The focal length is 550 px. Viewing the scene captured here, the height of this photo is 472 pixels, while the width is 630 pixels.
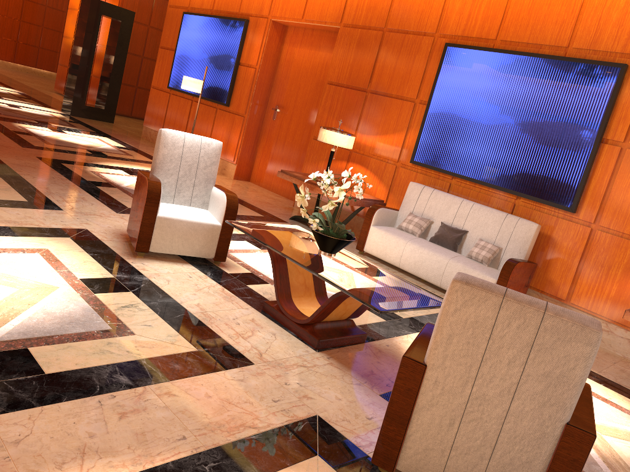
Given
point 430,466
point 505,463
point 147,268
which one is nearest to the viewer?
point 505,463

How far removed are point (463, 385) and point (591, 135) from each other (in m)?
4.00

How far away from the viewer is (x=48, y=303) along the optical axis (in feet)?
10.1

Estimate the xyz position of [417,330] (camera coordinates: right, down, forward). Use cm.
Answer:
(80, 91, 424)

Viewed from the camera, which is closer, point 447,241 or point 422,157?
point 447,241

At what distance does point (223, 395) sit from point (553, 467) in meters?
1.46

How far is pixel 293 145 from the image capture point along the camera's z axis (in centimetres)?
864

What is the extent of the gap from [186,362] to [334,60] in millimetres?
5688

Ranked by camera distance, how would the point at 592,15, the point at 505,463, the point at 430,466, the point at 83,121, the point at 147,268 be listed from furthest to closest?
the point at 83,121, the point at 592,15, the point at 147,268, the point at 430,466, the point at 505,463

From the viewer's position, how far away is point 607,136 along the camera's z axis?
5.17 meters

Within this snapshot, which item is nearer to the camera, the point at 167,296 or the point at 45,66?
the point at 167,296

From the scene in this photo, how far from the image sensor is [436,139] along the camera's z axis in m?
6.38

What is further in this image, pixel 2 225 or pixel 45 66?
pixel 45 66

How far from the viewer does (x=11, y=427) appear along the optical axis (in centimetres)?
203

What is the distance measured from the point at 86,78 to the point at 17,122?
308 centimetres

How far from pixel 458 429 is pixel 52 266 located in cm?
275

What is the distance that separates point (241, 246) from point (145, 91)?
10863mm

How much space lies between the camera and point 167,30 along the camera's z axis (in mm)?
10699

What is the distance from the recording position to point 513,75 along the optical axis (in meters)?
5.78

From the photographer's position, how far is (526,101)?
5670mm

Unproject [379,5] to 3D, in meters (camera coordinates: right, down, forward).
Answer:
(0.85, -2.73, 7.13)

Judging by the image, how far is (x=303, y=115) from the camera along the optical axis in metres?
8.52

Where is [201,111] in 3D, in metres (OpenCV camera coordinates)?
(-2.03, -1.84, 9.77)
